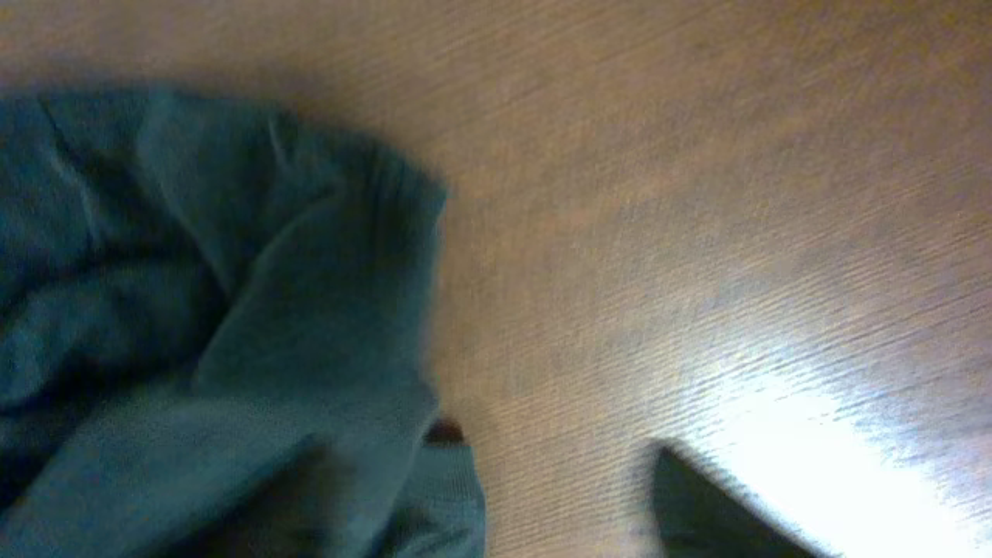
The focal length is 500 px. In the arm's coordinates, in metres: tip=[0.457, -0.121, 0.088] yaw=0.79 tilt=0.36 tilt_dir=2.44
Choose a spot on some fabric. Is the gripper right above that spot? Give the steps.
Fabric: at (219, 237)
Where the gripper would land: (500, 350)
Gap right in the image ≈ -0.104 m
Gap up in the image ≈ 0.042 m
Image right, in the arm's axes = (cos(yaw), sin(yaw)) = (cos(0.79), sin(0.79)) = (0.704, 0.710)
Image up, in the arm's axes = (-sin(yaw), cos(yaw)) = (-0.710, 0.704)
Move = gap right × image right + gap up × image up = -0.104 × (0.704, 0.710) + 0.042 × (-0.710, 0.704) = (-0.103, -0.044) m
New position = tip + move = (0.457, -0.121) + (-0.103, -0.044) = (0.354, -0.165) m
Length of the move = √((-0.103)² + (-0.044)²) = 0.112 m
Lined up (within 0.02 m)? 0.112 ≥ 0.02, so no
